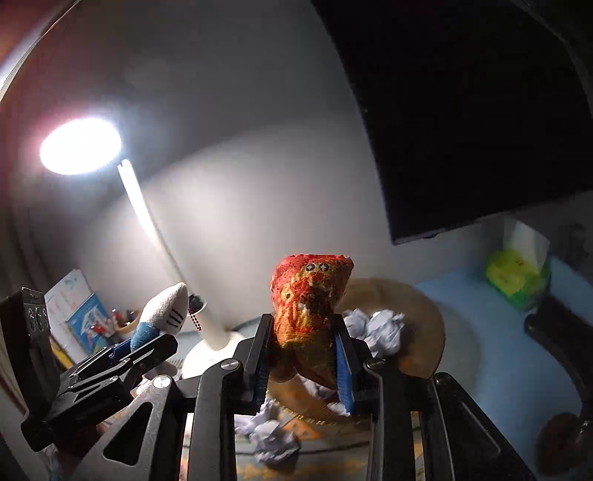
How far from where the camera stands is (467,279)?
1.295ft

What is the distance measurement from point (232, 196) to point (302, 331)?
0.338 metres

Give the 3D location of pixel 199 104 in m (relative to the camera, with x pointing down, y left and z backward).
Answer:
(-0.279, 0.176, -0.305)

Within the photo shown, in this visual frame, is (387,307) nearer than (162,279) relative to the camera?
Yes

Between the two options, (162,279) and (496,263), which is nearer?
(496,263)

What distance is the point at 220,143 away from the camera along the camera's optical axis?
33.8 cm

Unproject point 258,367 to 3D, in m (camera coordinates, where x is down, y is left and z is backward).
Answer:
(0.040, 0.015, -0.080)

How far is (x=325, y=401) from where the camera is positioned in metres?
0.263

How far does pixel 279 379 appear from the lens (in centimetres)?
10.1

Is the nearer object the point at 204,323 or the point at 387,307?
the point at 387,307

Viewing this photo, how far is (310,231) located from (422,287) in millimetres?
265

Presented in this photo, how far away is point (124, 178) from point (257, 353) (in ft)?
1.234

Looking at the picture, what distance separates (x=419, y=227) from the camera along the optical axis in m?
0.286

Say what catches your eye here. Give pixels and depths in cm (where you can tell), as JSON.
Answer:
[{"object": "red-orange snack bag", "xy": [308, 296], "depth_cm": 10.8}, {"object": "green packet", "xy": [515, 274]}, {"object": "woven bowl", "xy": [415, 326], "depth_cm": 30.1}]

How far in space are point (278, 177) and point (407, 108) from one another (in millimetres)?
233

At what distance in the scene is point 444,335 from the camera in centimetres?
23.1

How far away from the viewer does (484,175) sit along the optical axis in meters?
0.238

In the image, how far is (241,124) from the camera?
1.065ft
